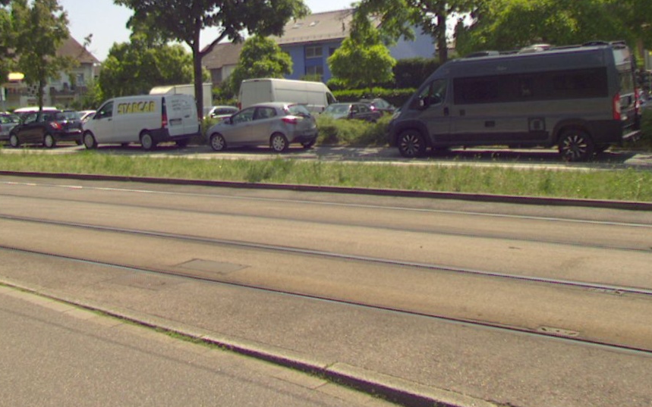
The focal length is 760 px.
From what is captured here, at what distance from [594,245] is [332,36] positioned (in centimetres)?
6167

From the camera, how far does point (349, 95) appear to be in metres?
58.3

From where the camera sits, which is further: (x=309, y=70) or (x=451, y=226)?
(x=309, y=70)

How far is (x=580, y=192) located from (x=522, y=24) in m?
29.8

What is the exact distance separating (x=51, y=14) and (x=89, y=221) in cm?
2702

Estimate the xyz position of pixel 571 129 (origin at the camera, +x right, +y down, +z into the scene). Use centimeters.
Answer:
(559, -171, 1818)

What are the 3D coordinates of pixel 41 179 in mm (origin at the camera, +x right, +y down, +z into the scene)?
(-6214, -479, 16018)

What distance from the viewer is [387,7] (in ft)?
74.9

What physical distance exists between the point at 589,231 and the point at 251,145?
52.6 ft

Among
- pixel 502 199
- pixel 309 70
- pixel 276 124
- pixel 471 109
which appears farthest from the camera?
pixel 309 70

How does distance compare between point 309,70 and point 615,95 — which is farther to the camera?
point 309,70

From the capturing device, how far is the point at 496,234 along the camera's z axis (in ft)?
27.9

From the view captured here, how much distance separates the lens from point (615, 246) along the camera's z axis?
7.76 meters

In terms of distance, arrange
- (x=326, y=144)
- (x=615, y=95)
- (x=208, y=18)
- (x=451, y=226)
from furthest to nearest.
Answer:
(x=208, y=18) > (x=326, y=144) > (x=615, y=95) > (x=451, y=226)

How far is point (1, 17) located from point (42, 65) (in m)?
6.06

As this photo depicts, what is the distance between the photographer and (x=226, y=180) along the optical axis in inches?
538

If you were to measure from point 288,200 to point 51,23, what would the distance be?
26543 millimetres

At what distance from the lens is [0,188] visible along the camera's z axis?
14.8 meters

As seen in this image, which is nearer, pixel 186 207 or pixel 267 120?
pixel 186 207

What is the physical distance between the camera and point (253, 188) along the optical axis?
1289 cm

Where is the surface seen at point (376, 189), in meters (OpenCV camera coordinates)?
(0.75, -0.22, 11.69)

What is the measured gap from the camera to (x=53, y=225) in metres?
9.70

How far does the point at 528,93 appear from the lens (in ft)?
59.9
